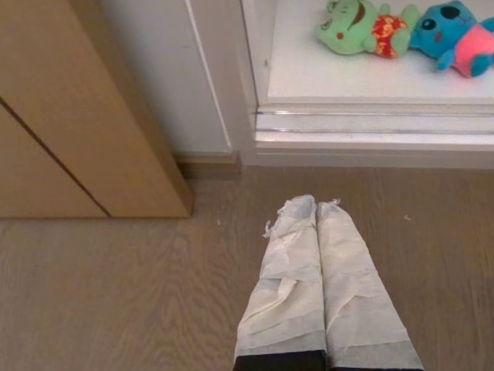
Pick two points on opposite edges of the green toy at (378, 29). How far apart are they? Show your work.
Real size ≈ 17.2 cm
Edge pixels: (322, 24), (411, 33)
Apparent size = √((411 - 322)² + (33 - 24)²) = 89 px
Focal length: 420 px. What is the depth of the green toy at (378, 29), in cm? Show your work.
Depth = focal length · real size / apparent size = 420 · 17.2 / 89 = 81.2 cm
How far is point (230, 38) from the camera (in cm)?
58.0
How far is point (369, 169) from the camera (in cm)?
83.9
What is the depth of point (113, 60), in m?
0.486
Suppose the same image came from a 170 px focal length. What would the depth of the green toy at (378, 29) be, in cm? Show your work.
Depth = focal length · real size / apparent size = 170 · 17.2 / 89 = 32.9 cm
